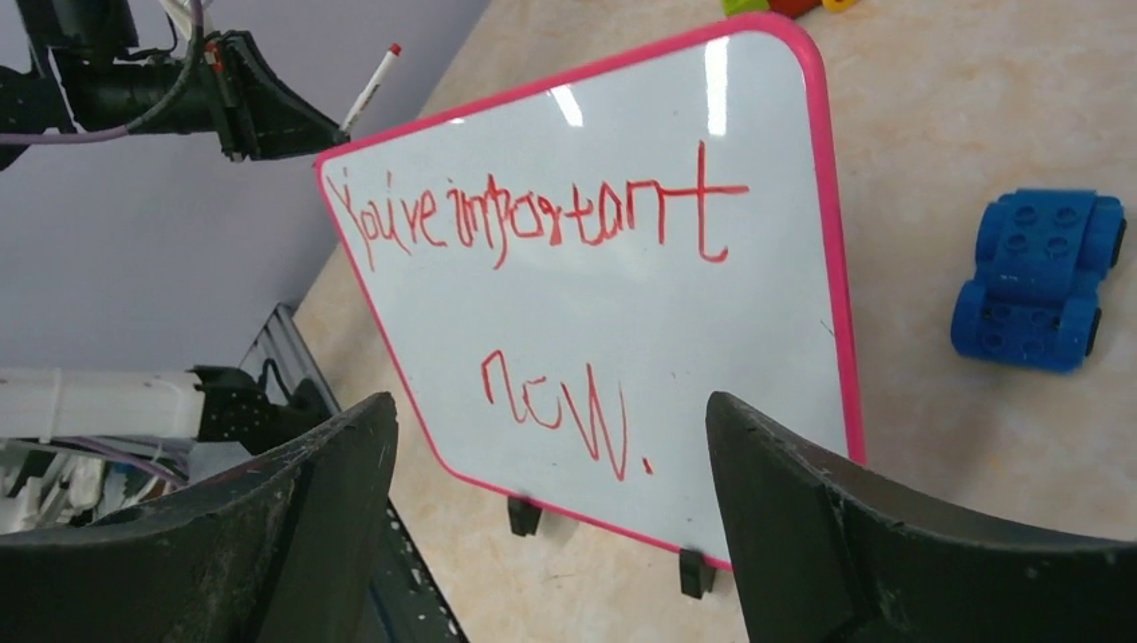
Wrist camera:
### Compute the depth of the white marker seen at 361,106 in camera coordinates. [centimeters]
54.0 centimeters.

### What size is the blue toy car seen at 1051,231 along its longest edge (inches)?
3.6 inches or so.

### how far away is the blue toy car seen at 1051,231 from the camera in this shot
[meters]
Roughly 0.286 meters from the viewpoint.

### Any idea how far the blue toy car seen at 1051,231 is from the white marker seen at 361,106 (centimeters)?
Roughly 52.8 centimeters in a straight line.

